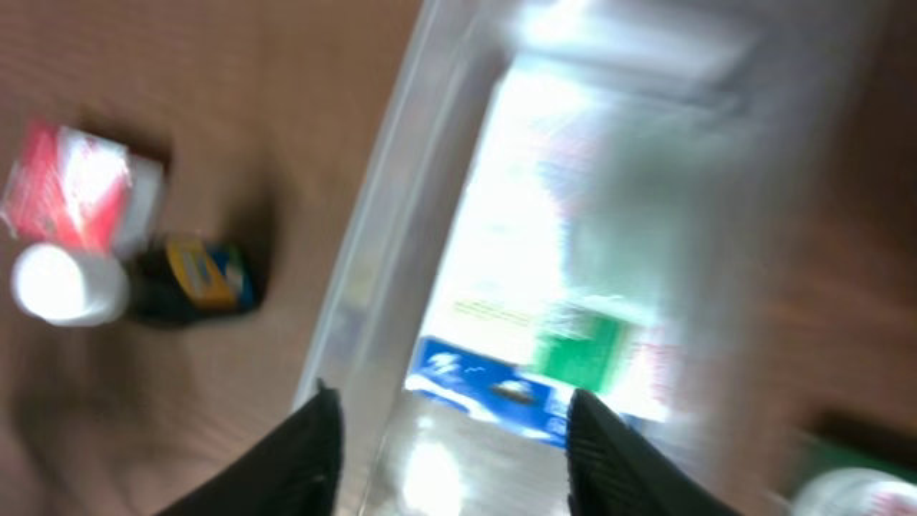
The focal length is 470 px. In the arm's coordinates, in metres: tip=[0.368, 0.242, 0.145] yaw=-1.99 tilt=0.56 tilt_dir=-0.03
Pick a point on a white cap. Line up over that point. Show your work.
White cap: at (72, 288)
Spot straight below the gripper: (515, 354)
Gap right in the picture ≈ -0.158 m
Gap up in the picture ≈ 0.028 m
Picture right, in the arm's axes = (cos(yaw), sin(yaw)) = (cos(-1.99), sin(-1.99)) = (-0.407, -0.913)
Picture up, in the arm's axes = (-sin(yaw), cos(yaw)) = (0.913, -0.407)
Move = gap right * picture right + gap up * picture up = -0.158 * (-0.407, -0.913) + 0.028 * (0.913, -0.407) = (0.090, 0.133) m
Goal = tip + move = (0.368, 0.242) + (0.090, 0.133) = (0.458, 0.375) m
Length of the move = sqrt(0.090^2 + 0.133^2) = 0.161 m
Already lined up (within 0.02 m)? 0.161 >= 0.02, so no
